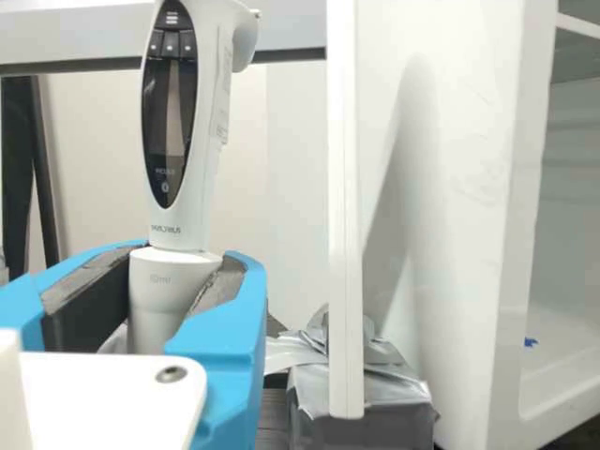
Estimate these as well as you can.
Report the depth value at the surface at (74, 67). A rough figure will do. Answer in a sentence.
Along the camera's viewing axis, the surface at (74, 67) is 30cm out.

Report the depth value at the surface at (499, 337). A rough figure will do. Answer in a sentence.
Along the camera's viewing axis, the surface at (499, 337) is 27cm out.

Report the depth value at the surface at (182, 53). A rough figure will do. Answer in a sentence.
Along the camera's viewing axis, the surface at (182, 53) is 11cm out.

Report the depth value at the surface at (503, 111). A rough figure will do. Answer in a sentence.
Along the camera's viewing axis, the surface at (503, 111) is 25cm out.

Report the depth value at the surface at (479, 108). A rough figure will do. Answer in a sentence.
Along the camera's viewing axis, the surface at (479, 108) is 26cm out.

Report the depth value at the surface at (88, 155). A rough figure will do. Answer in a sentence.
Along the camera's viewing axis, the surface at (88, 155) is 106cm out.

